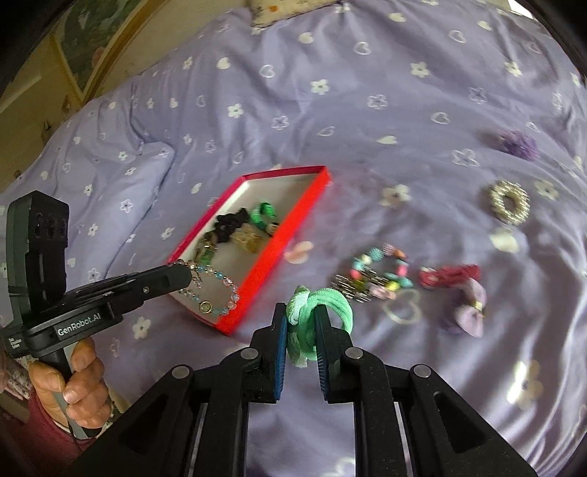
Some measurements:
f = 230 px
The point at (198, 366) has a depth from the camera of 186mm.
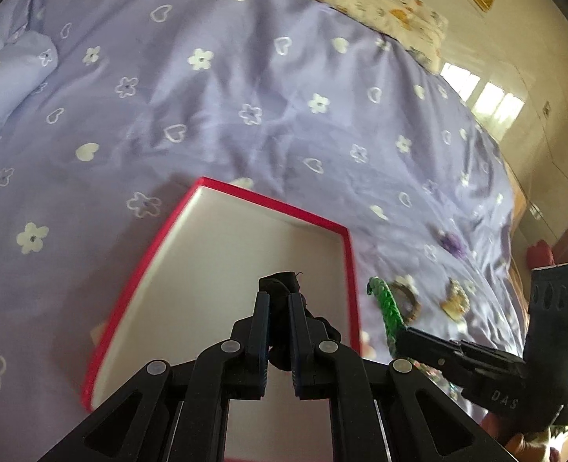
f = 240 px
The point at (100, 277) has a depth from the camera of 173mm.
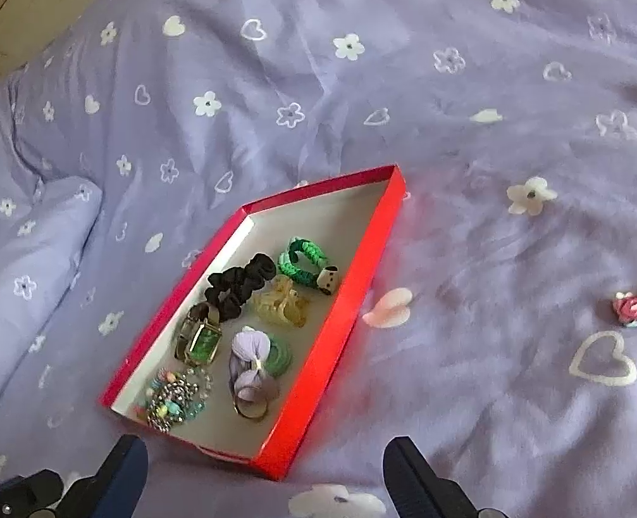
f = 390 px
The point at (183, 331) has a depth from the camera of 342mm.
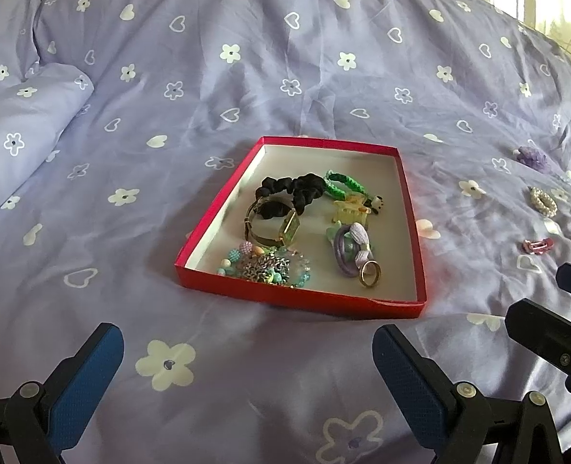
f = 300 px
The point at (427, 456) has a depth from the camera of 129mm.
